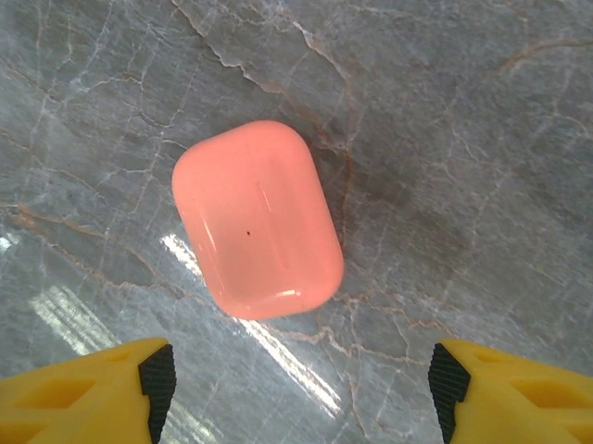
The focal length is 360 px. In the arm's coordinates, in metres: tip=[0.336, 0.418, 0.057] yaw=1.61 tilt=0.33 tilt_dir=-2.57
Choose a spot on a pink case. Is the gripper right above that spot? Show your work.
Pink case: pixel (250, 201)
Going straight down, the gripper lands at: (318, 301)
Error right in the image ≈ -0.018 m
Error up in the image ≈ 0.038 m
Image right, in the arm's axes = (cos(yaw), sin(yaw)) = (cos(1.61), sin(1.61)) = (-0.039, 0.999)
Image up, in the arm's axes = (-sin(yaw), cos(yaw)) = (-0.999, -0.039)
Move = error right × image right + error up × image up = -0.018 × (-0.039, 0.999) + 0.038 × (-0.999, -0.039) = (-0.037, -0.019) m
New position = tip + move = (0.336, 0.418) + (-0.037, -0.019) = (0.299, 0.399) m
Distance to move = √((-0.037)² + (-0.019)²) = 0.042 m
Lined up (within 0.02 m)? 0.042 ≥ 0.02, so no
